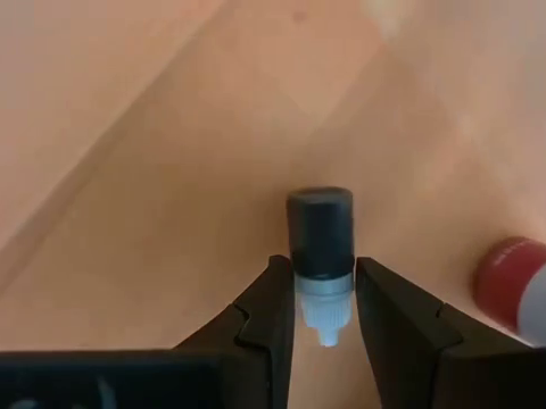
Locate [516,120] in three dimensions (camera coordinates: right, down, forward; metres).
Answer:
(0.082, -0.028, 0.119)

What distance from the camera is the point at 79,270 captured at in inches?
3.91

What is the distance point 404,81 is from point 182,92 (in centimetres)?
6.3

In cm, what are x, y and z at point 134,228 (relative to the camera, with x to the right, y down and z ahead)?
(-3.7, 0.7, 10.0)

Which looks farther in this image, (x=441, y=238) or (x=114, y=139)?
(x=441, y=238)

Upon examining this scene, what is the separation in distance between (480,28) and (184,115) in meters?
0.091

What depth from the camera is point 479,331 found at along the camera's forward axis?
0.202ft

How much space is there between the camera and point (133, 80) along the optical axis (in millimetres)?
91

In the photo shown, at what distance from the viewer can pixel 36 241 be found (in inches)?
3.74

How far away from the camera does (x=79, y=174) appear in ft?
0.307

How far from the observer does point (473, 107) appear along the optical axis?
4.51 inches

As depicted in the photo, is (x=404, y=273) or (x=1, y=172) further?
(x=404, y=273)

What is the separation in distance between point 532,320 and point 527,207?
0.043m

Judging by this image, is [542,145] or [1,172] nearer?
[1,172]

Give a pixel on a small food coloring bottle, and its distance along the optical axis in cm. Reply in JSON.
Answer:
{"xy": [321, 256], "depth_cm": 9.5}

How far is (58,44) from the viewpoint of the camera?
0.282 ft

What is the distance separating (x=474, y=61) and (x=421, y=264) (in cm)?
6.7

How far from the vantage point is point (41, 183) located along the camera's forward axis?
92 millimetres
